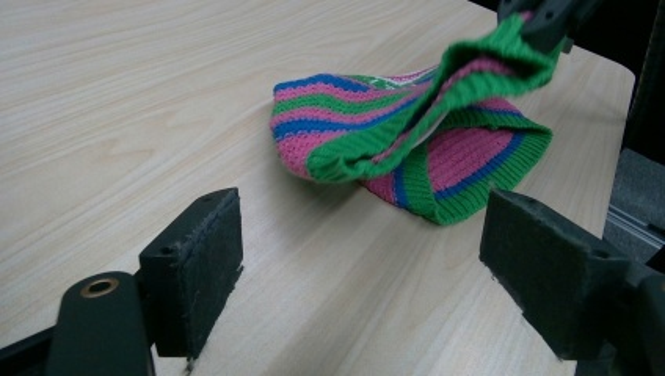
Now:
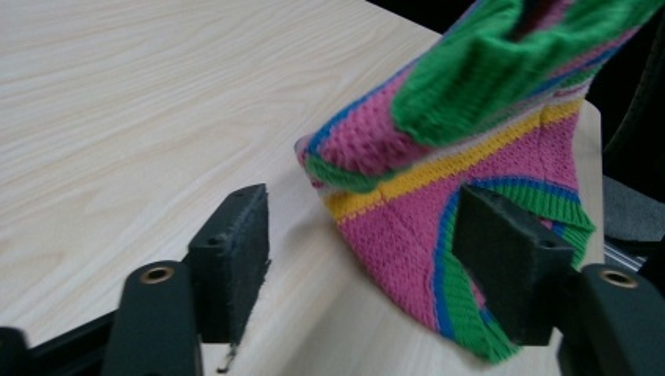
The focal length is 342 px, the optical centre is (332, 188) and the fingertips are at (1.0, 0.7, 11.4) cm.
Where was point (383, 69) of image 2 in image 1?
[413, 33]
